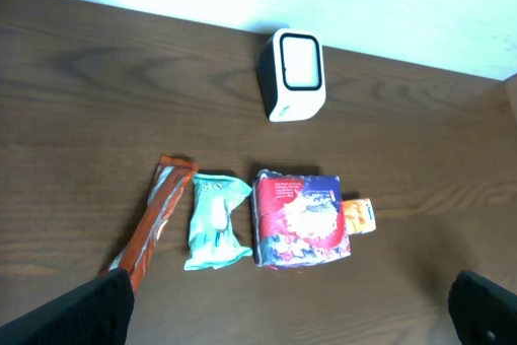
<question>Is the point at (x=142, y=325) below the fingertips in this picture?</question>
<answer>Yes.</answer>
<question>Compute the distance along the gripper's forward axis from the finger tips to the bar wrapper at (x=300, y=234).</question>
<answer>Estimated 279 mm.</answer>
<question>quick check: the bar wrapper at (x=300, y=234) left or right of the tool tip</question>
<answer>I'm going with right.</answer>
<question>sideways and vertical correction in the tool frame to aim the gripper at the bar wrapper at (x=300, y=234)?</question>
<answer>Shift 13 mm right and 191 mm down.</answer>
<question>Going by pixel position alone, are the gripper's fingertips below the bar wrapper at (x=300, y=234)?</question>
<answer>Yes.</answer>
